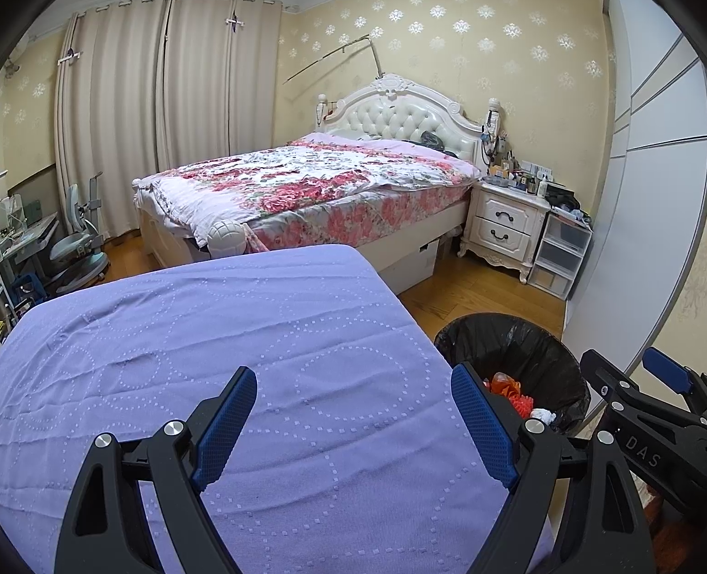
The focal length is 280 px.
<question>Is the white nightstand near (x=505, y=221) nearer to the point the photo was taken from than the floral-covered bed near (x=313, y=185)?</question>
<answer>no</answer>
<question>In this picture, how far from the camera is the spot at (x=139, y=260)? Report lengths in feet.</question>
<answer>6</answer>
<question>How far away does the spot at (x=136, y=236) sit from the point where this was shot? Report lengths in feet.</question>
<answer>7</answer>
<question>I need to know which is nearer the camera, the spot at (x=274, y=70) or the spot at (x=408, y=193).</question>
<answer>spot at (x=408, y=193)</answer>
